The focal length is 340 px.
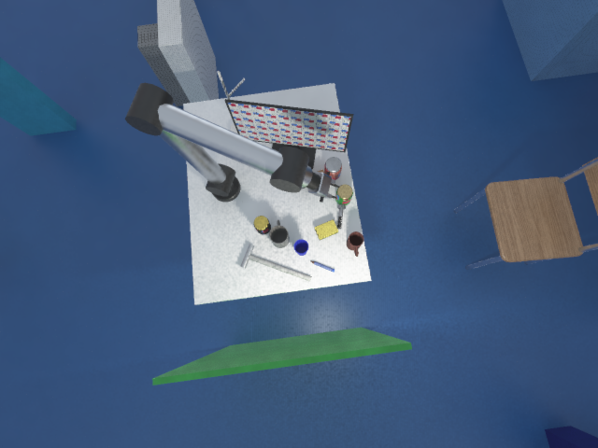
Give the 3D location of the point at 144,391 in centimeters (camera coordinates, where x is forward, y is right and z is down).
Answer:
(208.4, -94.3, 102.2)

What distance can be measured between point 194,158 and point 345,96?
1620 millimetres

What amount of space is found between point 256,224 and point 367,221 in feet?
3.348

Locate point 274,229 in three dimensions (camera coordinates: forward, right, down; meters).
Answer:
(1.534, -0.111, 0.023)

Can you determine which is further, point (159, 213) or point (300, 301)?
point (159, 213)

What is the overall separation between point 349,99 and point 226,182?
1439 millimetres

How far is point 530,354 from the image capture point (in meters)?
2.066

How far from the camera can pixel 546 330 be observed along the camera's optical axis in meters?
2.096

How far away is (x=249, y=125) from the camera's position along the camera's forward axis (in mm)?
1494

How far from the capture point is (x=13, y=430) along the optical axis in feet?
6.736

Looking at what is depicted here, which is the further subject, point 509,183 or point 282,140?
point 509,183

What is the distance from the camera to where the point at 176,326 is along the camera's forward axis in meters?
2.174

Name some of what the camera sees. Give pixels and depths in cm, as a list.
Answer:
- jar (344, 194): 153.5 cm
- mug (279, 235): 159.9 cm
- hammer (271, 264): 154.5 cm
- sponge (326, 230): 156.8 cm

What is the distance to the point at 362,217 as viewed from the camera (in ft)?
7.587

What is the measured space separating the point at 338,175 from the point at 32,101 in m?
2.061

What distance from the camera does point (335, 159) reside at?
5.167ft

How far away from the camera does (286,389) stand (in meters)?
2.061

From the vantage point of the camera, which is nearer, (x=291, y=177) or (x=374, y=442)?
(x=291, y=177)
